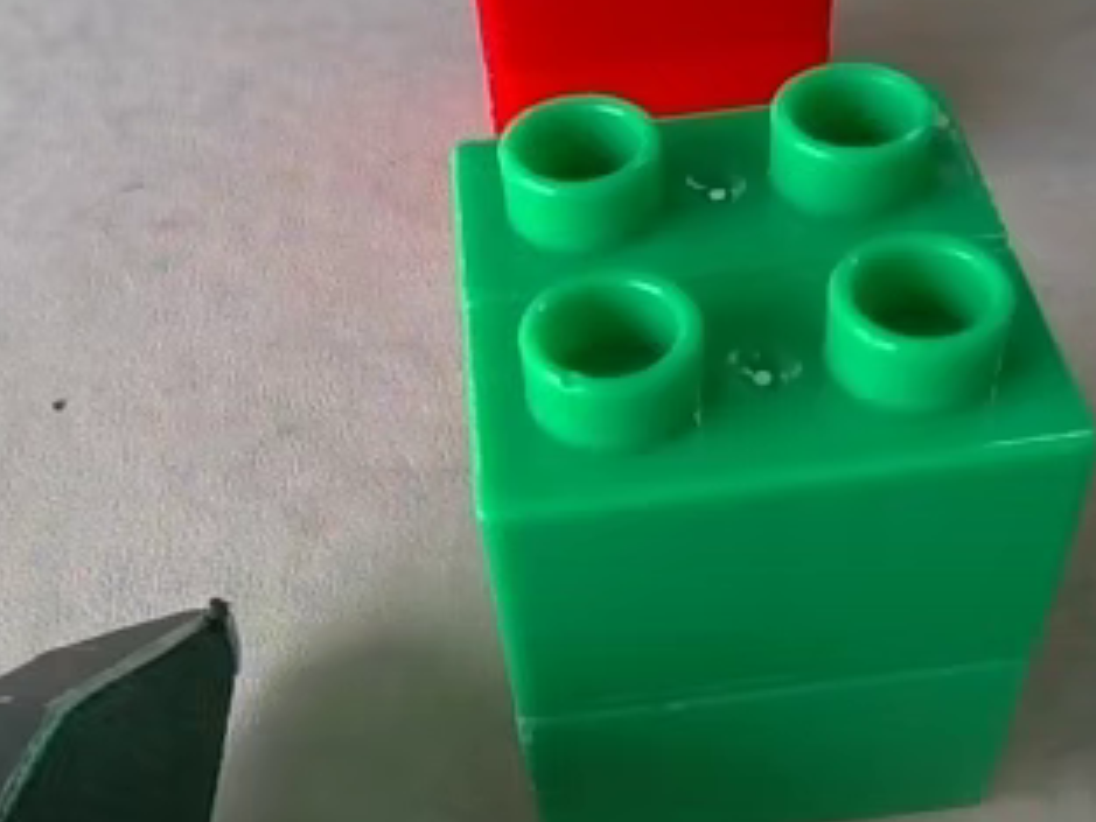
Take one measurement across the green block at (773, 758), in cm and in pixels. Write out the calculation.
True size ≈ 3.0 cm
Opposite edges: (536, 788), (1005, 730)
Apparent size = sqrt((1005 - 536)^2 + (788 - 730)^2) = 473 px
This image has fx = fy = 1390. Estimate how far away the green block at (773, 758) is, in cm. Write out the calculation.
Depth = focal length * true size / apparent size = 1390 * 3.0 / 473 = 8.8 cm
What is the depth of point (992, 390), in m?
0.075
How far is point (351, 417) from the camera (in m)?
0.124
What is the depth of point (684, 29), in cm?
12.0
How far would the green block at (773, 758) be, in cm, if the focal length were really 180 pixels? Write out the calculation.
Depth = focal length * true size / apparent size = 180 * 3.0 / 473 = 1.1 cm
